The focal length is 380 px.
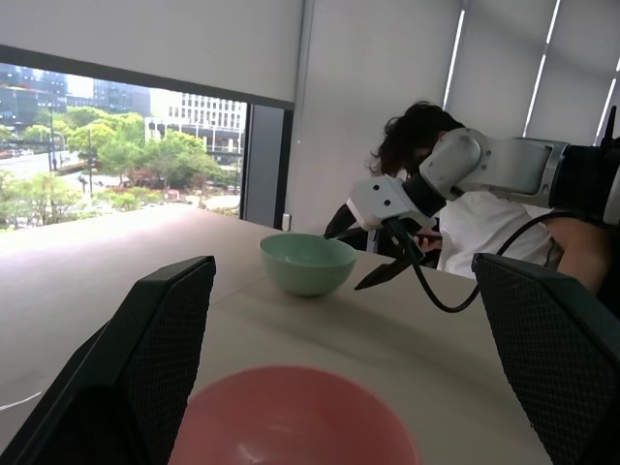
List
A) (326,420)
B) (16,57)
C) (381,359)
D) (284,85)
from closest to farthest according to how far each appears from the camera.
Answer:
(326,420) < (381,359) < (16,57) < (284,85)

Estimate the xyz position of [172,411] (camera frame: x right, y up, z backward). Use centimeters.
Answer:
(-2.6, -3.4, -7.3)

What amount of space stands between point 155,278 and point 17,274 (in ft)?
1.644

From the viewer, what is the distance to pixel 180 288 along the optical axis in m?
0.078

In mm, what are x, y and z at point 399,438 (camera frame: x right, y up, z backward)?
(55, -125, -232)

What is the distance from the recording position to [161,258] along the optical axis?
1.825ft

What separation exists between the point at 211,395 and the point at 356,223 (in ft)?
0.676

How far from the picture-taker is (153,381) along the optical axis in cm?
6.6

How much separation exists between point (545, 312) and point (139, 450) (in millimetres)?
77

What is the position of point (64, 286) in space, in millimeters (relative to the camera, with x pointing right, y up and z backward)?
(-289, -61, -444)

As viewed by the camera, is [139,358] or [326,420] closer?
[139,358]

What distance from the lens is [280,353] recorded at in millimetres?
363

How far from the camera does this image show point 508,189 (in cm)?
32.1

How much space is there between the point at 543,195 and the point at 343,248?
0.282 meters

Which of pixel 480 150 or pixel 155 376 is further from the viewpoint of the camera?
pixel 480 150

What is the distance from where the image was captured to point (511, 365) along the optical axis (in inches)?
3.27

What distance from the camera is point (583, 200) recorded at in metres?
0.300

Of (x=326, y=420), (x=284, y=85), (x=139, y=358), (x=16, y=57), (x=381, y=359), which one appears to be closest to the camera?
(x=139, y=358)

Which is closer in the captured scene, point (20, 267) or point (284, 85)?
point (20, 267)

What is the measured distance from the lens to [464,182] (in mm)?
338

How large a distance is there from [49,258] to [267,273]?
303 mm

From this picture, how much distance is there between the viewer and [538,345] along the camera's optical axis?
7.4cm
